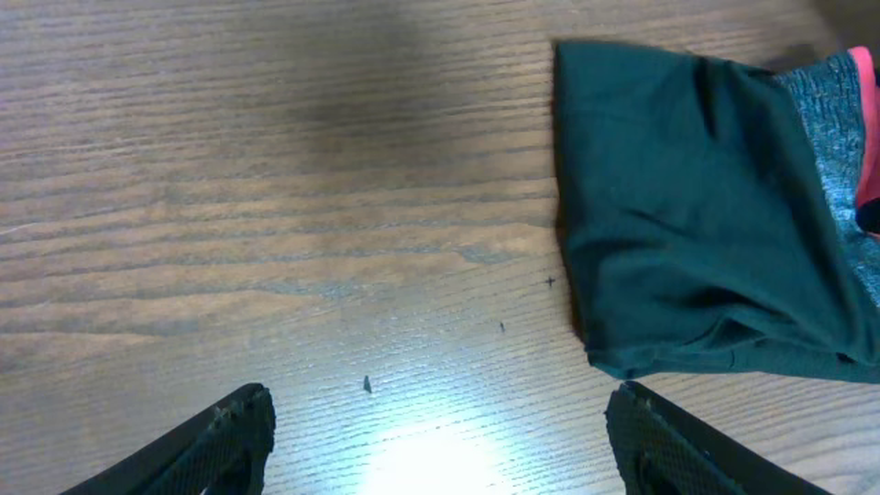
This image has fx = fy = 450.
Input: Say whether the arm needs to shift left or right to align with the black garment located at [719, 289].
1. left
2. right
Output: 2. right
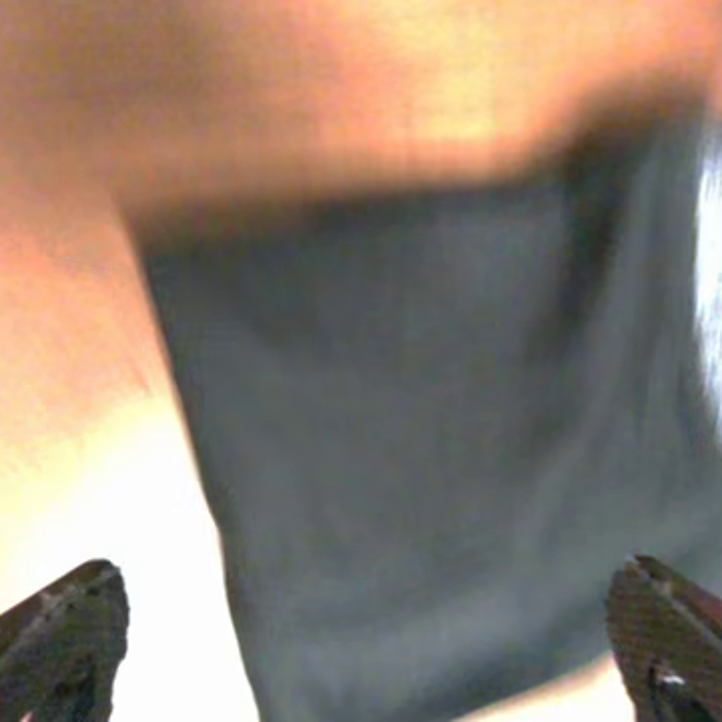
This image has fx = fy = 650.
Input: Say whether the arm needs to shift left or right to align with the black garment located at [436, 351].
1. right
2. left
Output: 1. right
